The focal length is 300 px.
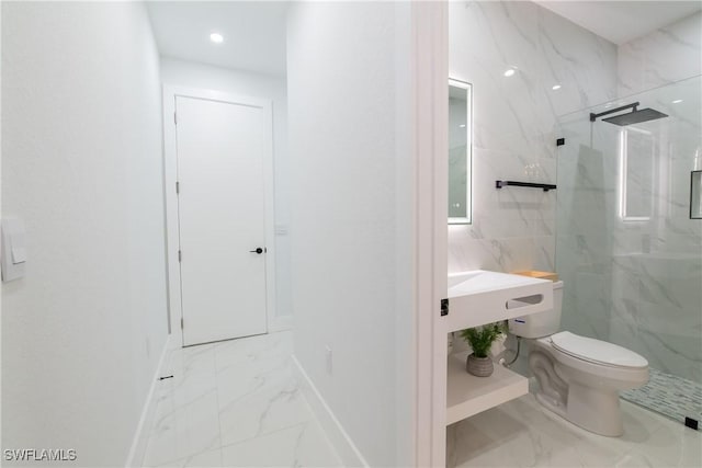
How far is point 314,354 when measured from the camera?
1.71 metres

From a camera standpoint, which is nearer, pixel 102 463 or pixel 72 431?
pixel 72 431

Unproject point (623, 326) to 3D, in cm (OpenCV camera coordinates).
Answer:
(211, 71, 229)

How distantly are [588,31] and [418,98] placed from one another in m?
2.47

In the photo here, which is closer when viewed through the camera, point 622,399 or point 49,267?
point 49,267

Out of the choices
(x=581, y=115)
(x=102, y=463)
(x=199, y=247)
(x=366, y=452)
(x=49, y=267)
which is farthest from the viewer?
(x=199, y=247)

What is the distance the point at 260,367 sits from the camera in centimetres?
226

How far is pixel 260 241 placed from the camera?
2.88 meters

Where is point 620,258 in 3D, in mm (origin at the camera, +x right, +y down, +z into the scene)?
(2079, 186, 2279)

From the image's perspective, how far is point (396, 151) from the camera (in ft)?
3.09

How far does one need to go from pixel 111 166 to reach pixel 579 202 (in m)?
2.90

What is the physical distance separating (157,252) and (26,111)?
1758 mm

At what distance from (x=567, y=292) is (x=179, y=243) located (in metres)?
3.17

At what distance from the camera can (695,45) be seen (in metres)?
2.11

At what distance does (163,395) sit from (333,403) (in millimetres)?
1236

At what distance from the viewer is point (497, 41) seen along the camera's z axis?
1847 mm

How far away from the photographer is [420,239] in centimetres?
89

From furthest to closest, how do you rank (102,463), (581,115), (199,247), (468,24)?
1. (199,247)
2. (581,115)
3. (468,24)
4. (102,463)

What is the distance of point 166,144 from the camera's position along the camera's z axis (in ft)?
8.23

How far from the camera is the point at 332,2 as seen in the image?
1.34 metres

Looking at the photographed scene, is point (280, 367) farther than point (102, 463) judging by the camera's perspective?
Yes

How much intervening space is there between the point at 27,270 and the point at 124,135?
3.34ft

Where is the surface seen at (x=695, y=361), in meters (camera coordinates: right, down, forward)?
(2.32, 0.86, 1.99)
